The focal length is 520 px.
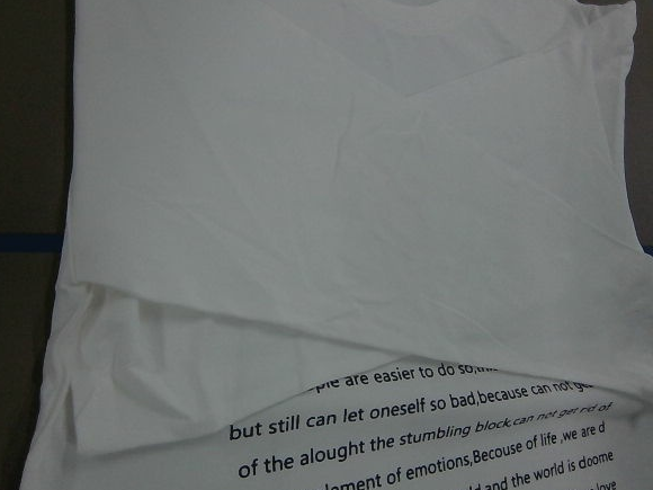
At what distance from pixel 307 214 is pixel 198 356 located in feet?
0.37

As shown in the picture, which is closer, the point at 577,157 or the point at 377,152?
the point at 377,152

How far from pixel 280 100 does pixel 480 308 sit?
0.21 meters

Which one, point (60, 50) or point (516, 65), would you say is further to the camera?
point (516, 65)

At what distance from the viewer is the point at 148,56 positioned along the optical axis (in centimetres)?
32.0

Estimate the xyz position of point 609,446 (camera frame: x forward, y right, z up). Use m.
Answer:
(0.424, 0.231, -0.165)

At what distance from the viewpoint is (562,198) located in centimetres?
44.7

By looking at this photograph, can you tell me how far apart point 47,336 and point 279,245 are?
0.14 metres

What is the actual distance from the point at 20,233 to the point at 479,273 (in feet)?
0.99

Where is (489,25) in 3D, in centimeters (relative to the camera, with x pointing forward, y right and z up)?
(45.4, 14.1, 19.0)

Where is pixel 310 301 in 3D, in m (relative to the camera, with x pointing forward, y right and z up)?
(0.334, -0.010, -0.036)

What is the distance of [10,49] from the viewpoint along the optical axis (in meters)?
0.29

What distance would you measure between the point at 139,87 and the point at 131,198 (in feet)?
0.23

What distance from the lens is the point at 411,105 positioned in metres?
0.40

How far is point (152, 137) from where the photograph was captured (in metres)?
0.31

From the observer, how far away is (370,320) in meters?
0.35

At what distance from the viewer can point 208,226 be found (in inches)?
12.36

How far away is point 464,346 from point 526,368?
0.06 meters

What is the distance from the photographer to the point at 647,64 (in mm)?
549

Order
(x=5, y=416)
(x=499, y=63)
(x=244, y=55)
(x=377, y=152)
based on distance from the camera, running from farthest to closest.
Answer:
(x=499, y=63), (x=377, y=152), (x=244, y=55), (x=5, y=416)

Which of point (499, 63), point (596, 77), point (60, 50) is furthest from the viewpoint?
point (596, 77)

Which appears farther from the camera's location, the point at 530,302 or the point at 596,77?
the point at 596,77

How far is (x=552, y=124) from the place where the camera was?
0.46 m
